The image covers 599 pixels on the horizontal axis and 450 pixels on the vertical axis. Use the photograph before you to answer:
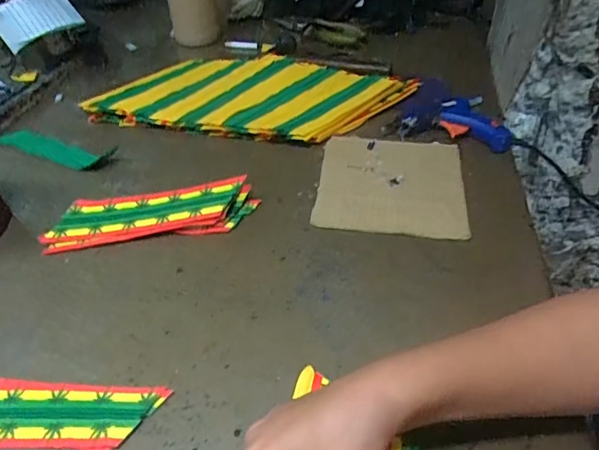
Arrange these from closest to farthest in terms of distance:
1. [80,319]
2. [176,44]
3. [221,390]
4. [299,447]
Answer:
1. [299,447]
2. [221,390]
3. [80,319]
4. [176,44]

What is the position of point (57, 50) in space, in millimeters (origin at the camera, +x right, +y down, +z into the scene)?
(-363, -261, 734)

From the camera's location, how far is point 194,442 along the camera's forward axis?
1.108 ft

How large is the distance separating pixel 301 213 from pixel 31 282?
260 mm

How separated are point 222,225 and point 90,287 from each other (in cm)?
13.4

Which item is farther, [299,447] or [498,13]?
[498,13]

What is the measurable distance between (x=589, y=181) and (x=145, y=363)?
20.41 inches

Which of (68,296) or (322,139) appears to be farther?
(322,139)

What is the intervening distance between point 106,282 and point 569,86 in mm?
506

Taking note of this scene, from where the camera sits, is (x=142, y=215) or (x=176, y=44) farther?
(x=176, y=44)

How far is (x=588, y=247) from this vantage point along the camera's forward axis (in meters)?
0.64

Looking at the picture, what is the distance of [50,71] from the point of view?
0.73 m

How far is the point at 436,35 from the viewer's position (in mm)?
875

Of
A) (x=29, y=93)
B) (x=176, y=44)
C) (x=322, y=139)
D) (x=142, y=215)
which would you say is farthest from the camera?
(x=176, y=44)

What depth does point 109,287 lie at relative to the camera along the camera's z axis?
43.1 centimetres

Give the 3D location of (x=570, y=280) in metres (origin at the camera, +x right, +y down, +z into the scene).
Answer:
(0.378, 0.077, 0.683)

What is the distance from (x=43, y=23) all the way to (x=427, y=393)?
0.69 metres

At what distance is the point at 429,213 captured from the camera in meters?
0.49

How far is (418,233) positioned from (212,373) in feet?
0.76

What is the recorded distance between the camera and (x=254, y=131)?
59.2cm

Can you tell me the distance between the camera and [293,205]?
0.51 meters

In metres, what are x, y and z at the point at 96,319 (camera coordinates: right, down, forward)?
(-0.169, 0.079, 0.409)

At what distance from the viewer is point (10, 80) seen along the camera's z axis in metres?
0.70
